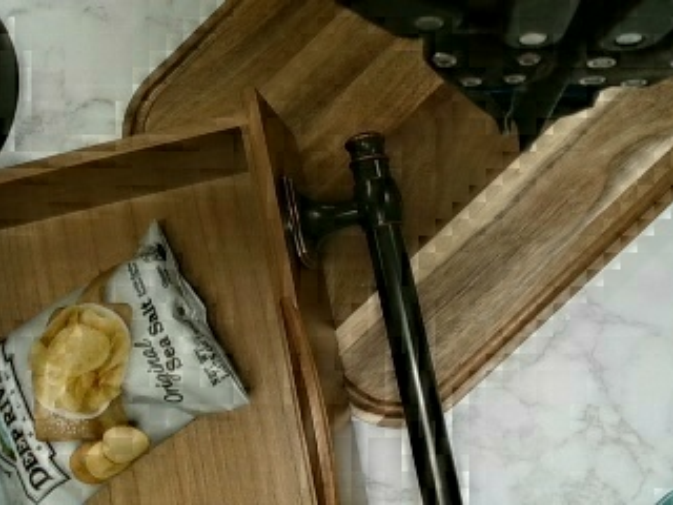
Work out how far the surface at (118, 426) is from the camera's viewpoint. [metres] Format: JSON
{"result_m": 0.398}
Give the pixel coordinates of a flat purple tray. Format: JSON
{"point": null}
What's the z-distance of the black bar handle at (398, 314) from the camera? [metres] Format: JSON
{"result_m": 0.361}
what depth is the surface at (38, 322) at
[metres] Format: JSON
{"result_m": 0.424}
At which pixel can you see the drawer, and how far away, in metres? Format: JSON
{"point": [234, 421], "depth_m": 0.425}
